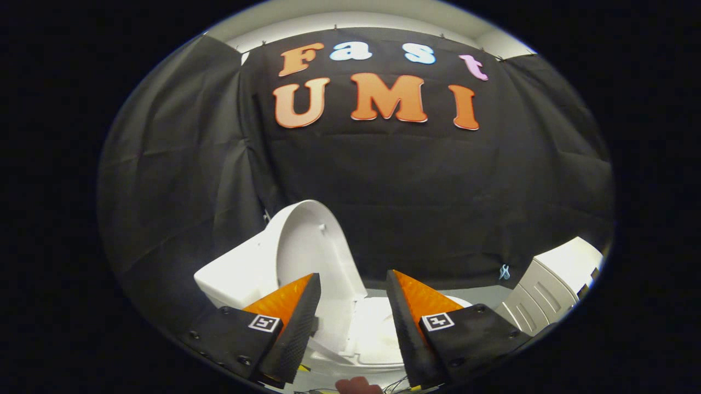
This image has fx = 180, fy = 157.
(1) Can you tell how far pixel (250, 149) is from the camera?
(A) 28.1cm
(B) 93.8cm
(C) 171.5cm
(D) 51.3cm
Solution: B
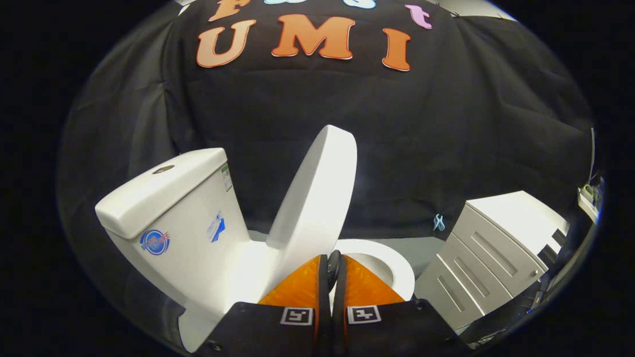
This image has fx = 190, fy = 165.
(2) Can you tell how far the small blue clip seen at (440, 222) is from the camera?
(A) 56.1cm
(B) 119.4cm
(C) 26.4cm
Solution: B
